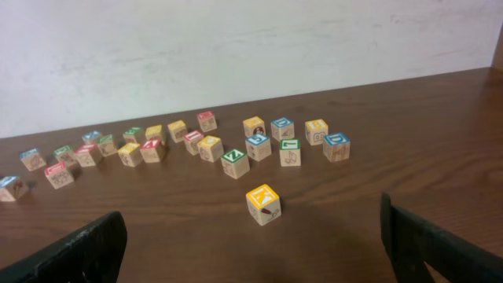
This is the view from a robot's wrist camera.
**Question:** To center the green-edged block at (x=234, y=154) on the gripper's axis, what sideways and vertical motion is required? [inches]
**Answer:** left: 0.9in and down: 4.2in

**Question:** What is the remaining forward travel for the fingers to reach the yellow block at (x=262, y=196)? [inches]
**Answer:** 6.9in

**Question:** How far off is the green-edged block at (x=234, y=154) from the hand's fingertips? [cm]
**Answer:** 28.9cm

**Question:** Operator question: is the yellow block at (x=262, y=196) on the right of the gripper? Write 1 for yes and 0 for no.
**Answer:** 1

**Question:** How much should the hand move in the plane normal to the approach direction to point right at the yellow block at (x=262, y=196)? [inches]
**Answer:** right: 0.6in and down: 4.5in

